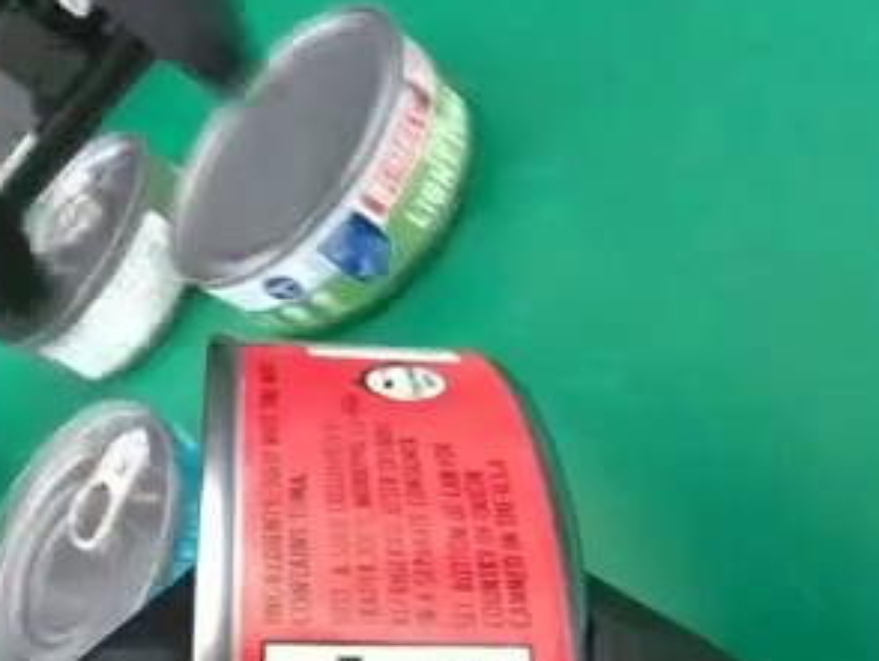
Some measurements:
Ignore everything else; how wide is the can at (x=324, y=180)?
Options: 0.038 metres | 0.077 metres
0.077 metres
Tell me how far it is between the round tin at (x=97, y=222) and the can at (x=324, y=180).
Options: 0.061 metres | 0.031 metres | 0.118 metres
0.118 metres
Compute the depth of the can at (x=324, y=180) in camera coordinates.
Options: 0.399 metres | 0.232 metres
0.232 metres
